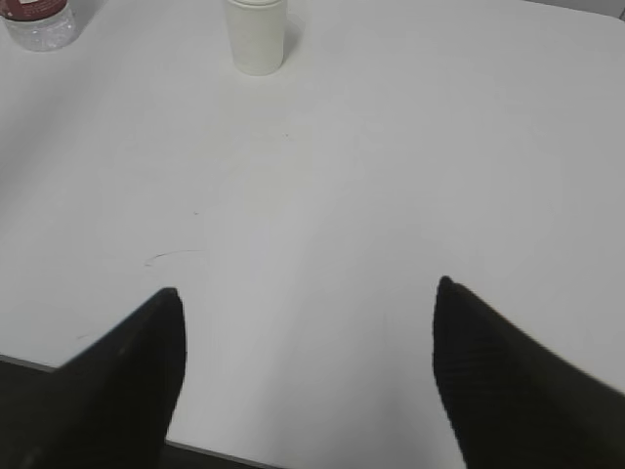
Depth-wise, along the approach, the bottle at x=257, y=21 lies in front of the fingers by 14.7 inches.
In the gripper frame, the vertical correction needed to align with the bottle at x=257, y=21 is 2.1 inches up.
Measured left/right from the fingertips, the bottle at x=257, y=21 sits 1.6 inches left.
